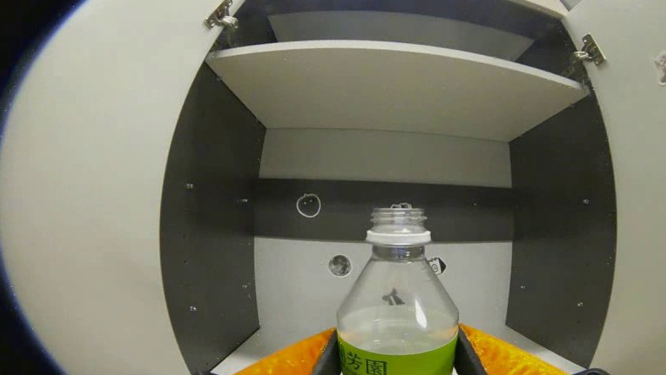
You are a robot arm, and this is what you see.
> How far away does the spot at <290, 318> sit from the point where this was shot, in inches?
16.7
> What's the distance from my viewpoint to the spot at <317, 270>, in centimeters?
43.6
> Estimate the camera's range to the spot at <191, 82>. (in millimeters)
227
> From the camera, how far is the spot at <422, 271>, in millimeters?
111
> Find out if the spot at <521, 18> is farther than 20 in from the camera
nope
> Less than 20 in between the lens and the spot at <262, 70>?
yep
